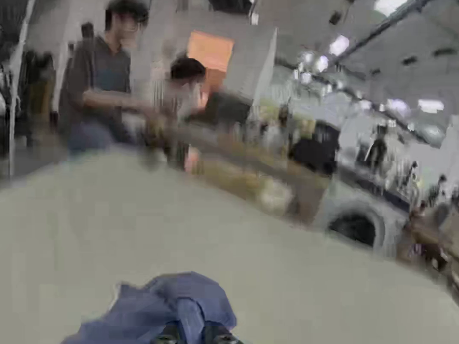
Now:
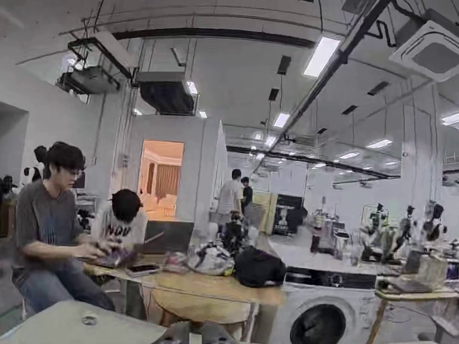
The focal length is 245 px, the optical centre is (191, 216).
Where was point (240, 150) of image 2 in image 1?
[287, 66]
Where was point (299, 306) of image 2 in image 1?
[340, 205]
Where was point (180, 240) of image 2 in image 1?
[235, 115]
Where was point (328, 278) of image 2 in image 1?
[371, 186]
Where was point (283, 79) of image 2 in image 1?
[349, 6]
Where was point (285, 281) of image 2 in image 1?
[335, 171]
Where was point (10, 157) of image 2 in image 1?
[51, 36]
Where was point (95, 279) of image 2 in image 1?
[142, 141]
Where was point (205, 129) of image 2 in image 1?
[257, 37]
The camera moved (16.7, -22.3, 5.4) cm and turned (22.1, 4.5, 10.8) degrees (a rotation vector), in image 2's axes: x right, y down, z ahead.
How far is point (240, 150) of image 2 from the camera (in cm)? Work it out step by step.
In image 1: (287, 66)
Lens distortion: too large to triangulate
Depth ≈ 821.8 cm
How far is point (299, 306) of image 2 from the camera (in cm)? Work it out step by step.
In image 1: (340, 205)
Lens distortion: too large to triangulate
Depth ≈ 117.5 cm
